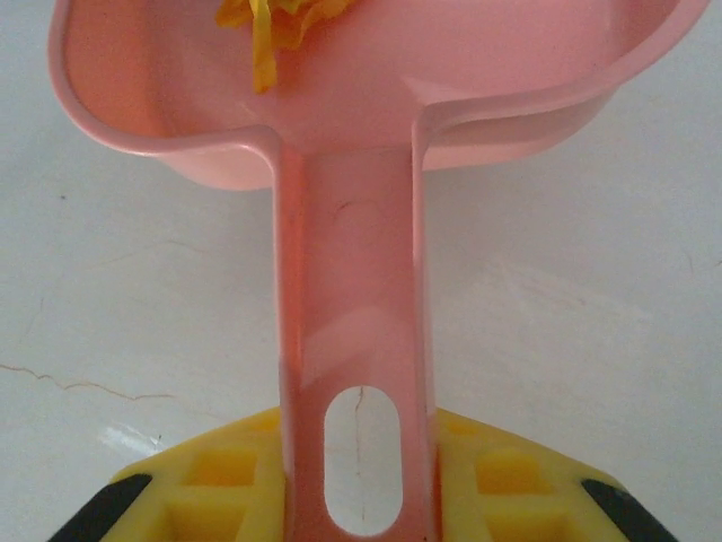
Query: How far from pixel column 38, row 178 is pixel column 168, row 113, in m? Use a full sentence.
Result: A string stretched from pixel column 168, row 113 to pixel column 38, row 178 would measure 0.135 m.
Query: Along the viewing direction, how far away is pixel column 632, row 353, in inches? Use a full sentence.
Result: Looking through the camera, pixel column 632, row 353 is about 6.4 in away.
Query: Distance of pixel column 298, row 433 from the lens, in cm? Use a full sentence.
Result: The distance between the lens and pixel column 298, row 433 is 7.5 cm.
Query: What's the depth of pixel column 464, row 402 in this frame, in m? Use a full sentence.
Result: Pixel column 464, row 402 lies at roughly 0.166 m from the camera.
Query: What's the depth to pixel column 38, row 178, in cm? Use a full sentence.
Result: The range from the camera to pixel column 38, row 178 is 20.7 cm.
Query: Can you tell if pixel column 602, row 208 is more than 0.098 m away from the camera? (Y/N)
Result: Y
